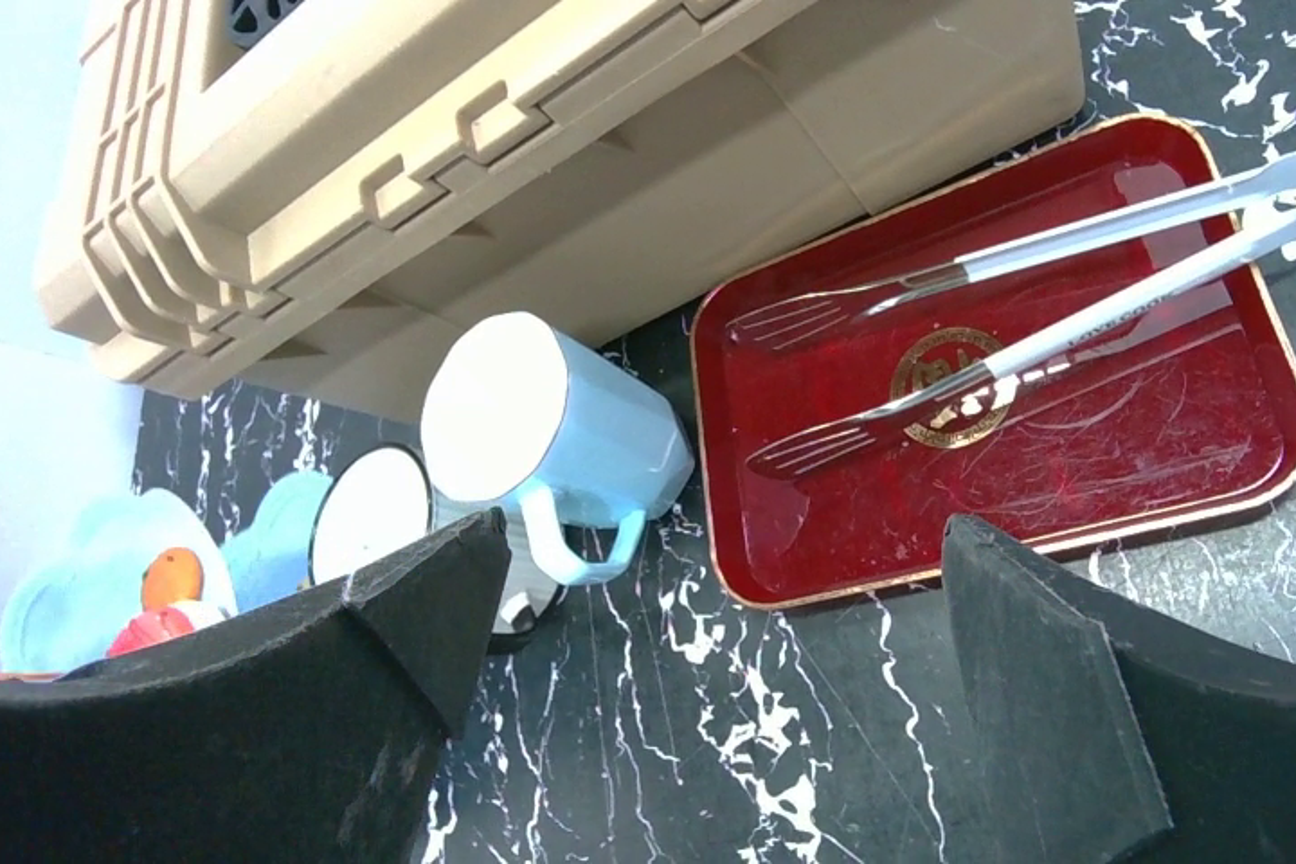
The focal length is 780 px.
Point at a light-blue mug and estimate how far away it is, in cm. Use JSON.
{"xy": [553, 436], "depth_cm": 30.0}
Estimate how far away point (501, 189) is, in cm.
27.8
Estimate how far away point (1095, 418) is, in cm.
30.9
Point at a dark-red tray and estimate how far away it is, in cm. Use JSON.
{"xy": [1158, 440], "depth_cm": 29.5}
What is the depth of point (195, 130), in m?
0.28
